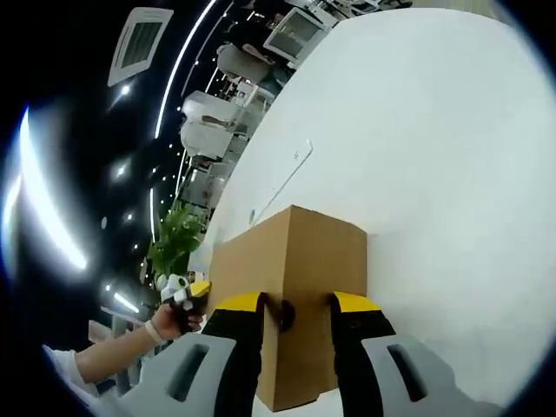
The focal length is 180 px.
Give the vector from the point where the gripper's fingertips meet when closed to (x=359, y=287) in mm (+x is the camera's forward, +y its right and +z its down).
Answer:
(11, 48, 10)

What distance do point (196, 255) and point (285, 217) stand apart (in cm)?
74.5

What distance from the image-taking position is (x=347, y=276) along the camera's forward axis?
0.420 feet

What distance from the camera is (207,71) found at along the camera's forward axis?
4.067 metres

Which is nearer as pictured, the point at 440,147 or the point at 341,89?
the point at 440,147

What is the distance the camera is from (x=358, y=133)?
220 millimetres

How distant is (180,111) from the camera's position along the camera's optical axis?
4162 mm

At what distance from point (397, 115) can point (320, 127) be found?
170 millimetres

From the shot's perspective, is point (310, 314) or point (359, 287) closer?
point (310, 314)

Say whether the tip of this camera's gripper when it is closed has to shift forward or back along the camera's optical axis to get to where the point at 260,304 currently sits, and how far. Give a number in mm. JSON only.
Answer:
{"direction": "back", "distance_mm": 33}

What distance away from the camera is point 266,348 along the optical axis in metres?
0.091

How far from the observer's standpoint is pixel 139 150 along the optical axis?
133.03 inches

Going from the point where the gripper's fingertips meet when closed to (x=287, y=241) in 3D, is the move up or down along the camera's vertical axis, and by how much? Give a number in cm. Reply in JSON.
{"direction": "up", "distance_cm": 3.7}

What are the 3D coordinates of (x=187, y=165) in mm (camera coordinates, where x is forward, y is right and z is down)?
(5330, -3472, -1555)

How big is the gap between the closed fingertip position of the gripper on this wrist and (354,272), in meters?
0.043

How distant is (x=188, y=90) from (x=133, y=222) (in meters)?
4.282

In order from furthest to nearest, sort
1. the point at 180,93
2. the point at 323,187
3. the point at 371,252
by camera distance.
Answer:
the point at 180,93 → the point at 323,187 → the point at 371,252

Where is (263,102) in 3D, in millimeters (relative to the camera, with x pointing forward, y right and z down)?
(2547, -426, -1746)

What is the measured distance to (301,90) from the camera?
47.6 centimetres

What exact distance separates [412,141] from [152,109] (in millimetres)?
5318

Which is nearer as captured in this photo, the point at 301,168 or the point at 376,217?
the point at 376,217

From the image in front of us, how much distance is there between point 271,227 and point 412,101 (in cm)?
20.9

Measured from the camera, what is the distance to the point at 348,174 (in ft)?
0.714

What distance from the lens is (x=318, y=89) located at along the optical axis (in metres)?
0.376

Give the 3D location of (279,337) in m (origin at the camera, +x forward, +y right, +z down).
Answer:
(0.087, -0.006, 0.072)

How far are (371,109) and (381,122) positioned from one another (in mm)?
39

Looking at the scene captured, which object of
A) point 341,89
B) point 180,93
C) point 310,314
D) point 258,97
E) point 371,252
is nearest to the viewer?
point 310,314
